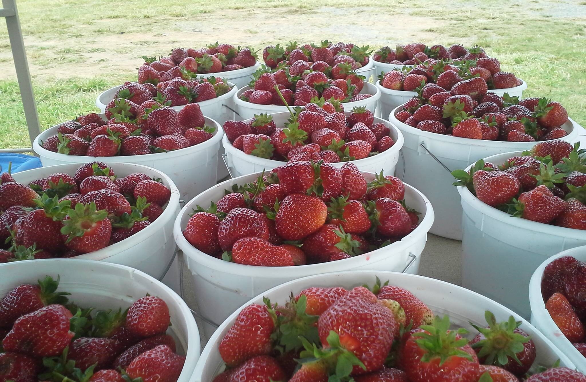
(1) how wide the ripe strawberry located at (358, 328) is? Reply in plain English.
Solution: Probably around 41 mm.
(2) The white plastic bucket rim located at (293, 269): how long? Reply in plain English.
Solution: About 192 mm, I think.
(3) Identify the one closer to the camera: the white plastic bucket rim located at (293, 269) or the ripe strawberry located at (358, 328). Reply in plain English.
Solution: I'd say the ripe strawberry.
